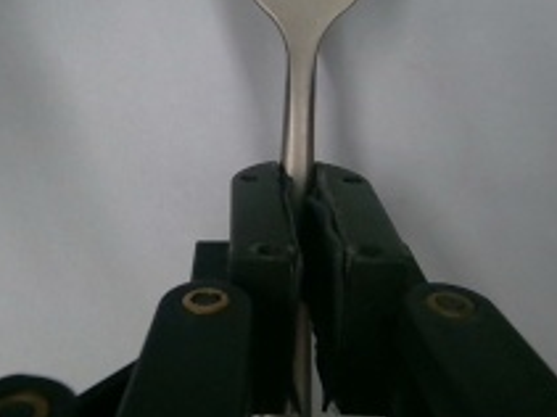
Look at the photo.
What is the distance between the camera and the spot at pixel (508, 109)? 124 millimetres.
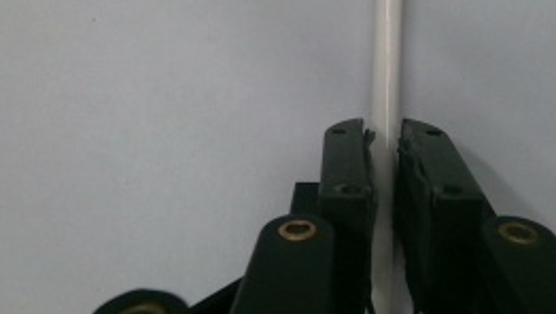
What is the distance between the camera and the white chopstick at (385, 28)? 114 millimetres.
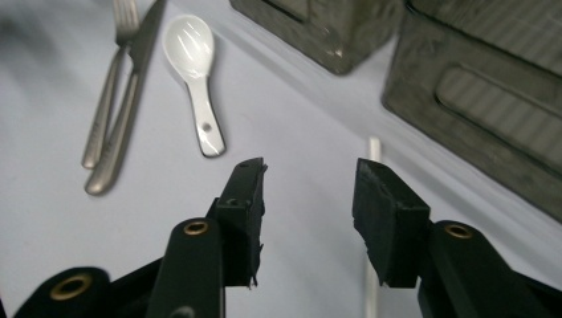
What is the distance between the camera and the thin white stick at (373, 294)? 150 millimetres.
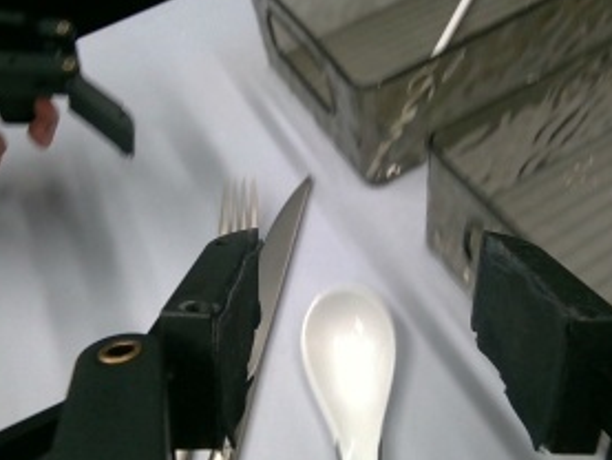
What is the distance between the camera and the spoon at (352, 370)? 223 millimetres.
